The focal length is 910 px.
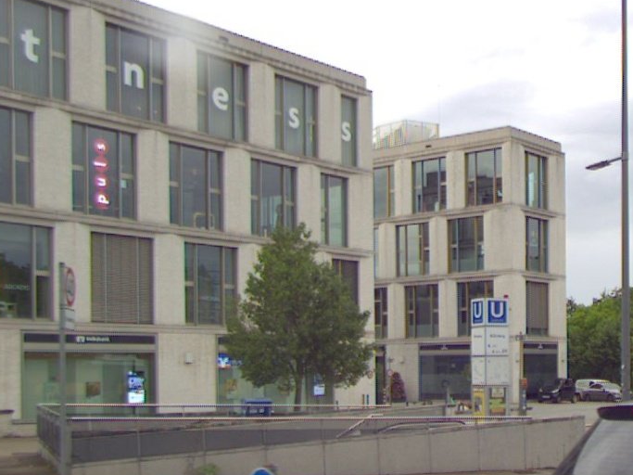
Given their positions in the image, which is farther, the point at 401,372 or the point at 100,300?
the point at 401,372

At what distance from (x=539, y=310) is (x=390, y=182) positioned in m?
13.0

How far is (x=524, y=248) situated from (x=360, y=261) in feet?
50.2

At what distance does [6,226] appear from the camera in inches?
1433

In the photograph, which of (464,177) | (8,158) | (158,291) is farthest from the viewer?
(464,177)

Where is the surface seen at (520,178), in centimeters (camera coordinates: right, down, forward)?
(1290, -360, 5721)

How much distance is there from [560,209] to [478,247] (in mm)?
7147

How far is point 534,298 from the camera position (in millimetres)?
57907

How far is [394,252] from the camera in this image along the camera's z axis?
61851 mm

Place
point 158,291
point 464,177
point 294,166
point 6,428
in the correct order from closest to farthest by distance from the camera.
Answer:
point 6,428
point 158,291
point 294,166
point 464,177

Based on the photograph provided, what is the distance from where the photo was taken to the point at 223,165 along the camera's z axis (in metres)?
41.7

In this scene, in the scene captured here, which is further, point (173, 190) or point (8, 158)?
point (173, 190)

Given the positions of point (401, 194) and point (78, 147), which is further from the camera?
point (401, 194)

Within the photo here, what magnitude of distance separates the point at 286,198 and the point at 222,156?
4006mm

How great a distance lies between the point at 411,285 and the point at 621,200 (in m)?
42.7

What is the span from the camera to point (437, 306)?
58673mm

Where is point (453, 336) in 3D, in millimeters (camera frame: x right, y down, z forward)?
(8750, 5976, 57446)

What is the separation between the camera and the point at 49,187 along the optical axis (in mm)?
36024

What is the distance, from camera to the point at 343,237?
46470 mm

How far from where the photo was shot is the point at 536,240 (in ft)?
192

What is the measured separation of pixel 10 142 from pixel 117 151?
4231 mm

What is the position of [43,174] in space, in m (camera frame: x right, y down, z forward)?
(-9.78, -2.06, 35.97)

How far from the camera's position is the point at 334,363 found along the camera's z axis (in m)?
30.5
